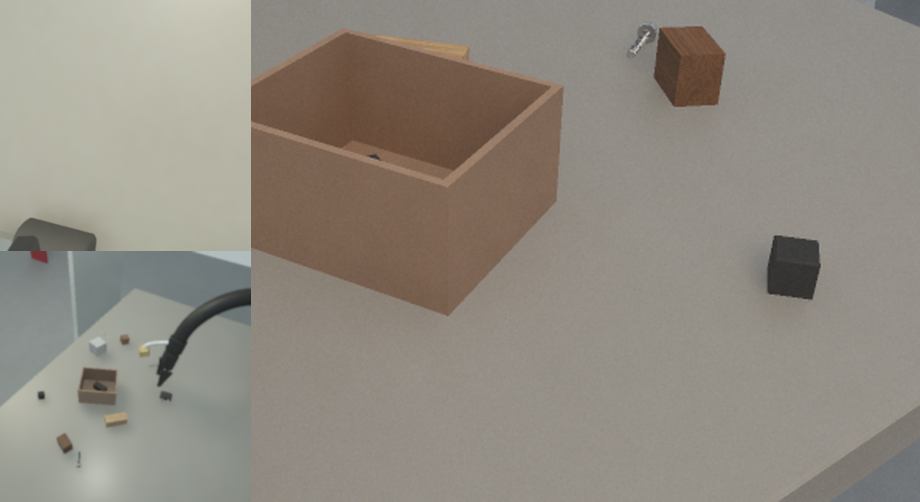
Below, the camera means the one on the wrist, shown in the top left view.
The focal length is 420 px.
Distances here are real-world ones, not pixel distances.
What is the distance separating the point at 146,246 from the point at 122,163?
3.5 centimetres

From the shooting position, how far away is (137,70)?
14.4 centimetres

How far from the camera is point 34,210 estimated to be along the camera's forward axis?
17.1cm

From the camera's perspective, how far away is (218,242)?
0.506 ft

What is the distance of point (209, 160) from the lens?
14.6 cm

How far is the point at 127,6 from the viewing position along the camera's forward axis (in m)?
0.139

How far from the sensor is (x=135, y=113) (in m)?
0.149

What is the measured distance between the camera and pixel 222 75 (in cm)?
13.7

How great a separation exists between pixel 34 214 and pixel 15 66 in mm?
60

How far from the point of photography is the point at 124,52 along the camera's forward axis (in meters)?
0.143

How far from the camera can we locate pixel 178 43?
13.8 centimetres

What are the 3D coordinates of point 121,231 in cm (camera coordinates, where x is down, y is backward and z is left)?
(4.2, -16.4, 0.1)

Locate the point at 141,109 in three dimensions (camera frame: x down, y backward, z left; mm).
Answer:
(-6, -147, -6)

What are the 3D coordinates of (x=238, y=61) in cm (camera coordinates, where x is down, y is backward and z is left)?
(-2.1, -13.4, -3.7)
